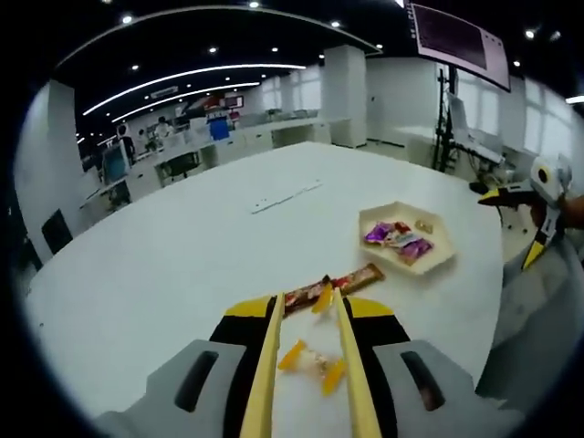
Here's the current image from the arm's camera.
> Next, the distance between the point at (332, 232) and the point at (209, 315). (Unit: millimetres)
They're about 287 mm apart.
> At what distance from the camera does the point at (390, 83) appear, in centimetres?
356.3 cm from the camera.
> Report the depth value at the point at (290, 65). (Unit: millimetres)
Its depth is about 4554 mm.
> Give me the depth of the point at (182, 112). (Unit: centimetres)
479.3 cm from the camera.
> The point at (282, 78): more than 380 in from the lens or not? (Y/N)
N
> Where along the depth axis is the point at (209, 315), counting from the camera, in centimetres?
The point at (209, 315) sits about 24.1 cm away.
